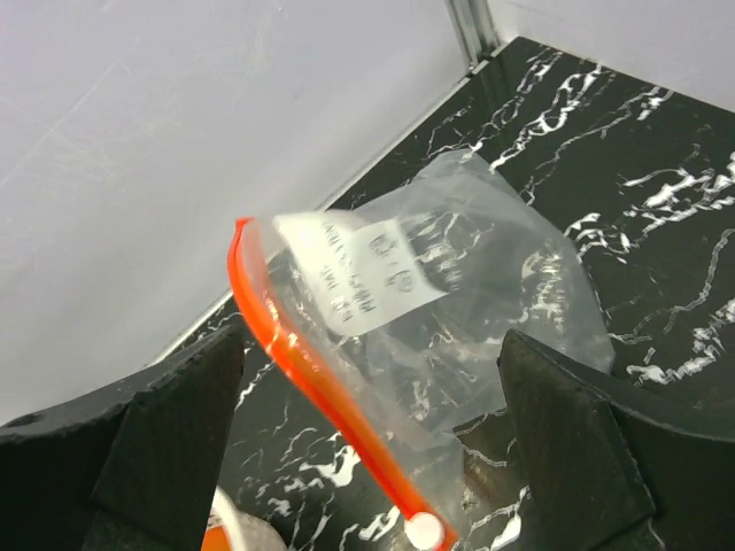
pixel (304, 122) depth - 49 cm
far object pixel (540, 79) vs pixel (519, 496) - pixel (540, 79)
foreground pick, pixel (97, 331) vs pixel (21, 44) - pixel (21, 44)
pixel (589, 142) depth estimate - 39 cm
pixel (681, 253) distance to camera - 32 cm
